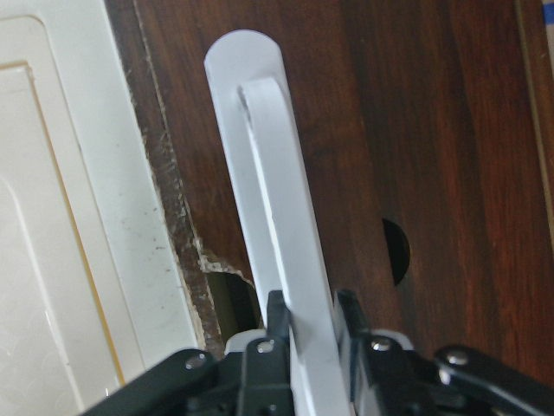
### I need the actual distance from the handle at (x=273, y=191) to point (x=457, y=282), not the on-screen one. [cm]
12.6 centimeters or so.

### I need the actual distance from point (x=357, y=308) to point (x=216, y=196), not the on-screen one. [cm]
8.6 centimeters or so.

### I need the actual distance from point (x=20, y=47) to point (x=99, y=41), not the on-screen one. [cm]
3.4 centimeters or so.

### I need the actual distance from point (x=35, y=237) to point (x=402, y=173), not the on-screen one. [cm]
17.6 centimeters or so.

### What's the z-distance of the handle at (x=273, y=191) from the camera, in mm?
Around 137 millimeters.

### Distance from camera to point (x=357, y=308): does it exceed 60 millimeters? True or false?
true

